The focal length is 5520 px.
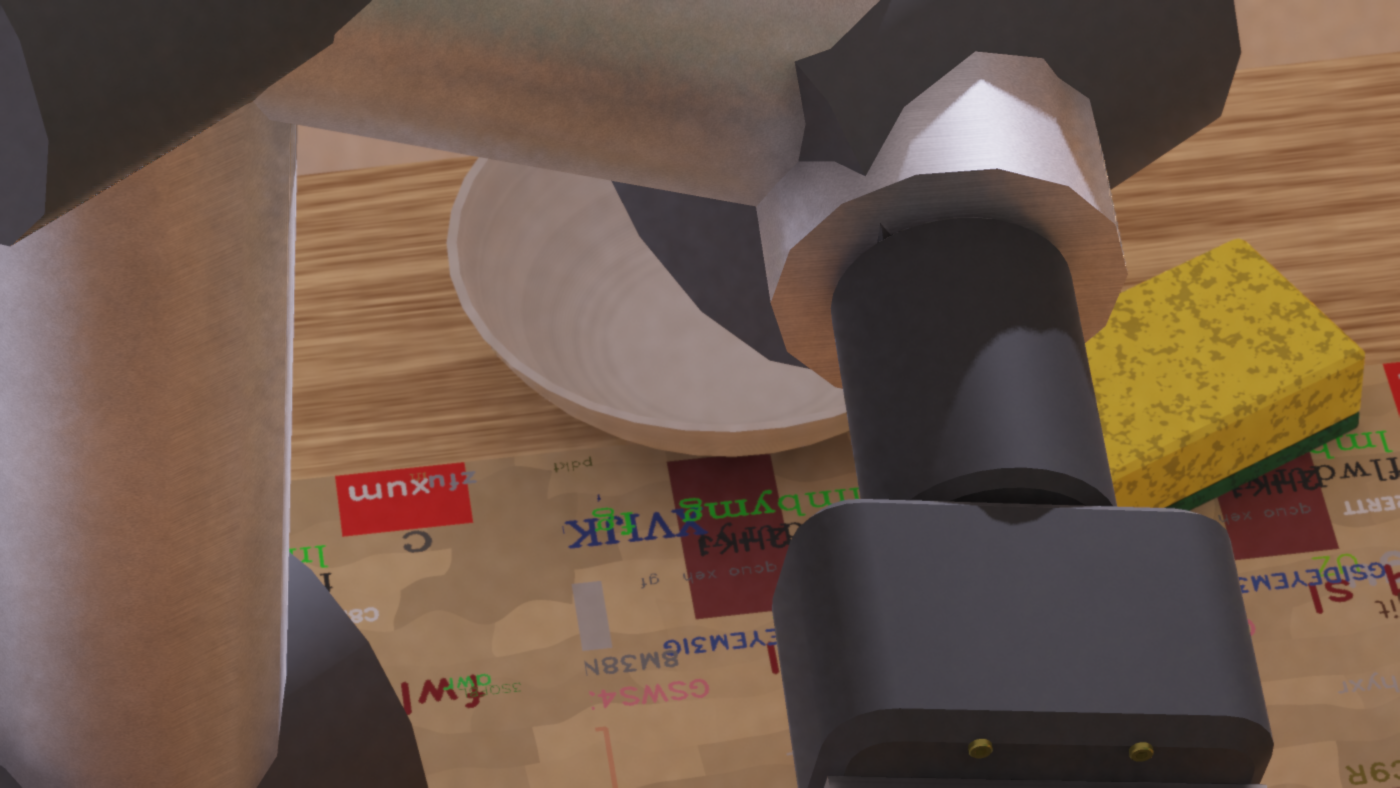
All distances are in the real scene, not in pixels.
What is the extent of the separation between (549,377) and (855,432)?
1.558 ft

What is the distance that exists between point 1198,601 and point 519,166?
58.5 cm

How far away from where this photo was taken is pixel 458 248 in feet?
5.455

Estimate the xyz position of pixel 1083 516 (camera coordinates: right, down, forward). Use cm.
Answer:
(8.1, 2.6, 116.0)

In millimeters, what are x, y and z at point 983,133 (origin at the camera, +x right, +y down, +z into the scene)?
(62, -57, 1204)

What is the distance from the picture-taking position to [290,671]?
52.97 inches

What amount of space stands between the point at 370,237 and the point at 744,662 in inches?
8.59

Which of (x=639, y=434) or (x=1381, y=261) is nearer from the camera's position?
(x=639, y=434)

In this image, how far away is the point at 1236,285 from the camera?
5.466 ft

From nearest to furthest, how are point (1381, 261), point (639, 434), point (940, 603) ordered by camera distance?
point (940, 603)
point (639, 434)
point (1381, 261)

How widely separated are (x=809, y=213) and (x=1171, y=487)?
1.442ft

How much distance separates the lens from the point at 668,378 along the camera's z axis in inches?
66.21

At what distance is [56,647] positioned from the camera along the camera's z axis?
1.265 meters

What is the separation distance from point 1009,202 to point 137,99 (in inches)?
8.39

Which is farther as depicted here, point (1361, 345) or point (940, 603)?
point (1361, 345)

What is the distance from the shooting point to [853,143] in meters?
1.201

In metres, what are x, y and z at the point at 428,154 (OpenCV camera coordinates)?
(-0.105, -0.092, 2.126)

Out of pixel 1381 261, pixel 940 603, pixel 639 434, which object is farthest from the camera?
pixel 1381 261

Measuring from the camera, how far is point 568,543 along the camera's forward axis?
1.638 metres

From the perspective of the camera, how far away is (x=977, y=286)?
119.2 centimetres

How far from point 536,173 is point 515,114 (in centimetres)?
53.4

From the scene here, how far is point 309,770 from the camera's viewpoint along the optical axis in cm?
134.4
